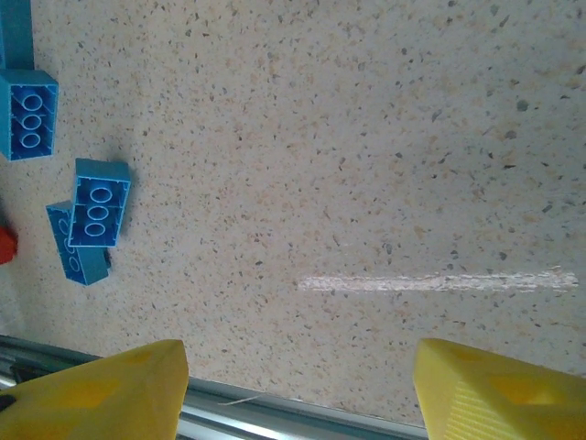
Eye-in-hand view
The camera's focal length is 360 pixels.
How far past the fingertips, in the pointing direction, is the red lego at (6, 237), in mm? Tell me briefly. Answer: Around 264 mm to go.
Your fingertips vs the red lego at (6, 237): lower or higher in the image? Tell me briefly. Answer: The fingertips are lower in the image.
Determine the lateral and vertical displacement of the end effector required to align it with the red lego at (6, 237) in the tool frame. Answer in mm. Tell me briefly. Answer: Go 311 mm to the left and 109 mm down.
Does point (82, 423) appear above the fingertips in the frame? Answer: No.
